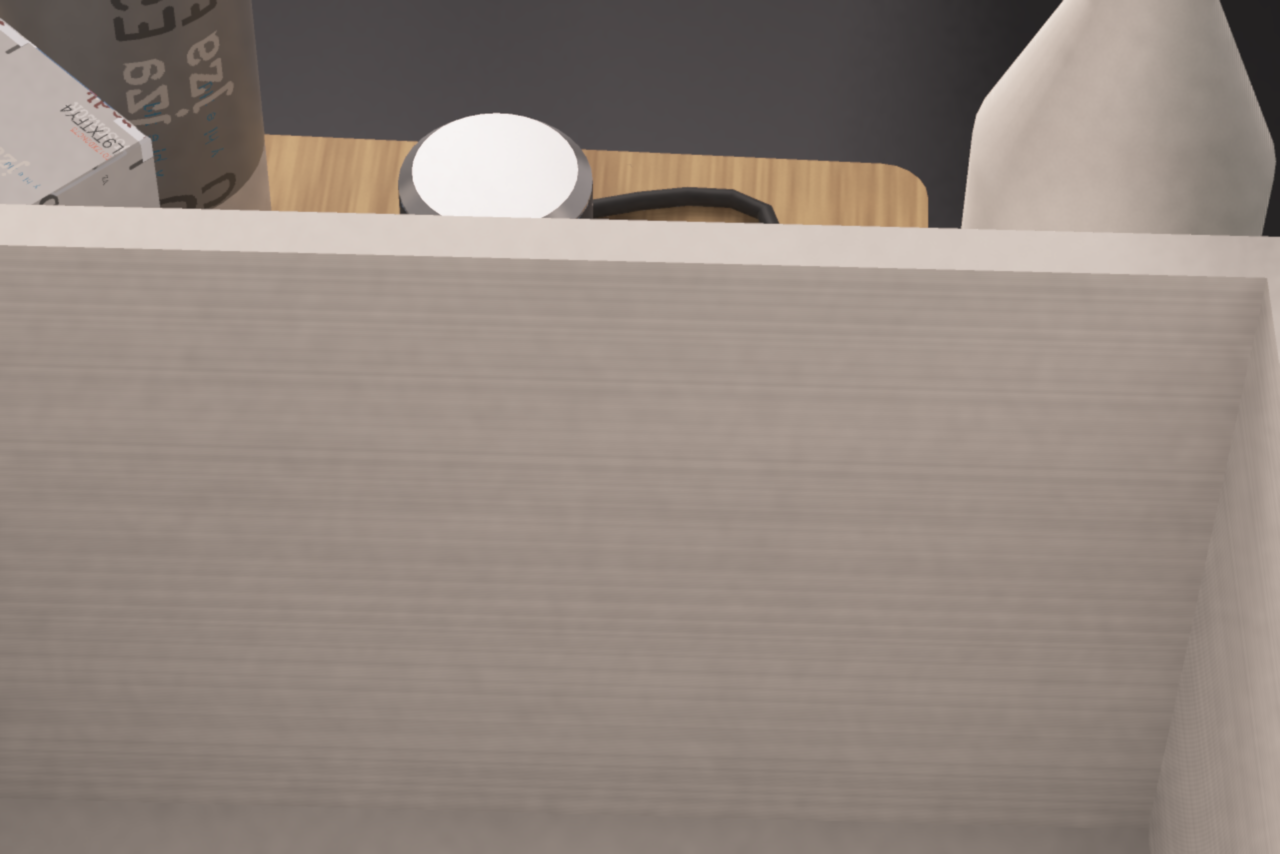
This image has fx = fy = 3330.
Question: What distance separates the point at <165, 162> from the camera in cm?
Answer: 100.3 centimetres

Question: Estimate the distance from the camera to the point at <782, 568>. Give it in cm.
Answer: 84.0 centimetres

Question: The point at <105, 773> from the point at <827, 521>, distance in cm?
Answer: 22.3 centimetres

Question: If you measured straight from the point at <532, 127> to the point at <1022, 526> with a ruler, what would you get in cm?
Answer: 18.7 centimetres

